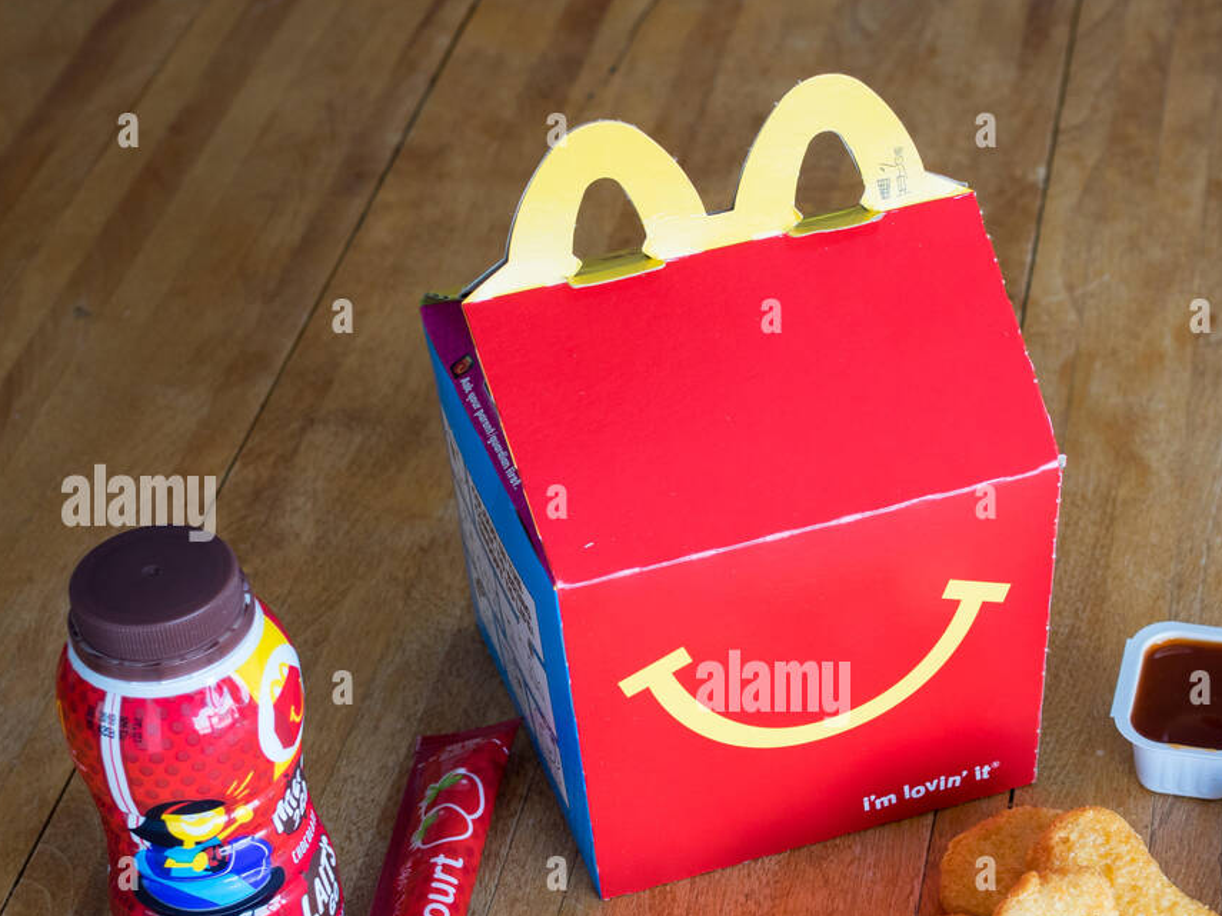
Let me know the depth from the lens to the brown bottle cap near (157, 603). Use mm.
597 millimeters
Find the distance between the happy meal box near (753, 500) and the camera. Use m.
0.639 meters
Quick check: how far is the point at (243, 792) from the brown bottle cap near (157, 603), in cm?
5.0 centimeters
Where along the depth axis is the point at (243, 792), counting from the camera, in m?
0.627 meters
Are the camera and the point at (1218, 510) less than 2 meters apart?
yes
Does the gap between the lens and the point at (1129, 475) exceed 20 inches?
yes
